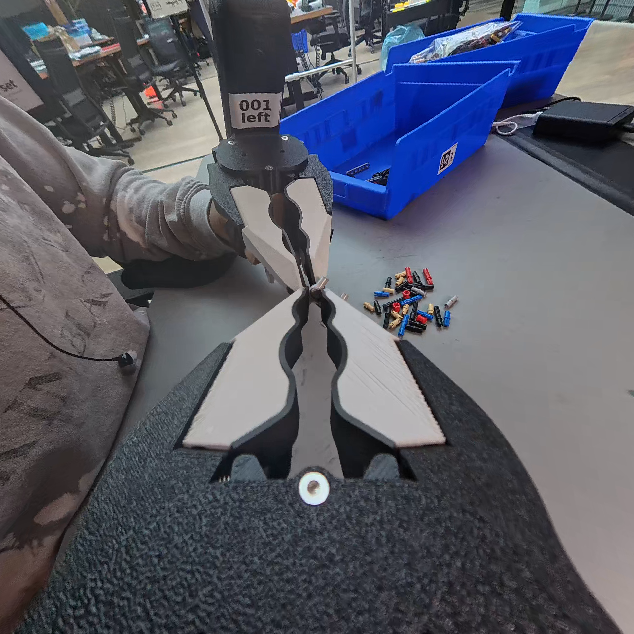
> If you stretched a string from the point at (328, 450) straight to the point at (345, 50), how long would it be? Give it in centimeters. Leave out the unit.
568
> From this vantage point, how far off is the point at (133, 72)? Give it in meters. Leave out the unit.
3.24
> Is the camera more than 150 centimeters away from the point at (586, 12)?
yes
